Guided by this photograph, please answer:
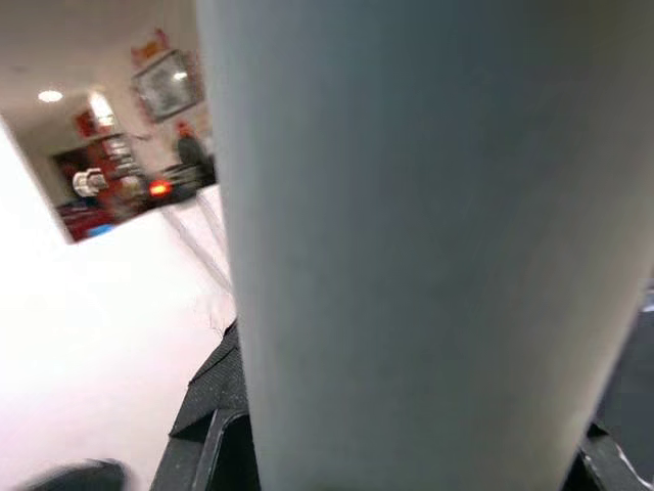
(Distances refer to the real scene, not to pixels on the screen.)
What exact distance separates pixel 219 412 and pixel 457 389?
0.038 meters

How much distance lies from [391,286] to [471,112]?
0.070 feet

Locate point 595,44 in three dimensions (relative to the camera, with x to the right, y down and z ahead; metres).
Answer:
(0.028, -0.021, 0.044)

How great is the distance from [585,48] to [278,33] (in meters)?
0.033

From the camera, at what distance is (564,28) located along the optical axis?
4.3cm

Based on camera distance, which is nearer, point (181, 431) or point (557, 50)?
point (557, 50)

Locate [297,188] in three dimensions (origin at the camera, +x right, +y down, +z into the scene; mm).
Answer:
(-4, -6, 49)

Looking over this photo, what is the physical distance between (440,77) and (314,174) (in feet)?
0.056

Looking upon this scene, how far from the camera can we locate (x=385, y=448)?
0.057 m

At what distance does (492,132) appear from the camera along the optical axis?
45mm

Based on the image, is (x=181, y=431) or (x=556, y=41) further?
(x=181, y=431)

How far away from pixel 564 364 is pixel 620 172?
24 mm

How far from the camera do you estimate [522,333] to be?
0.050 meters

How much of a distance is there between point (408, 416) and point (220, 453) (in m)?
0.029

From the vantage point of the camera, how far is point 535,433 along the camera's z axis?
0.055m

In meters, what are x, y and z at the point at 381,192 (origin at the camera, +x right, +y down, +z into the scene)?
(0.006, -0.006, 0.047)

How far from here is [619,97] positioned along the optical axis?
1.80 inches

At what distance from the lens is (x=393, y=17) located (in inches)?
1.71

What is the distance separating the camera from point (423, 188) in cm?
4.7

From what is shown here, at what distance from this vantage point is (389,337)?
50 mm
